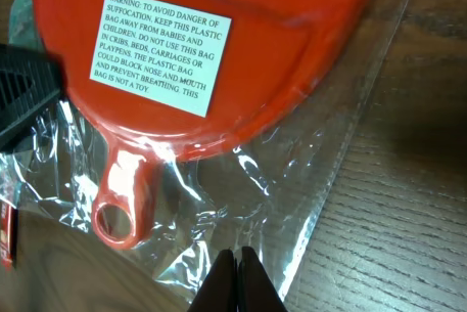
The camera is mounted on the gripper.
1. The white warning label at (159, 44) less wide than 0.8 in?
Nope.
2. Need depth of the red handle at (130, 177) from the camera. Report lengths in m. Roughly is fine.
0.16
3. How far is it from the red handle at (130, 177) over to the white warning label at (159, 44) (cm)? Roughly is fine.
7
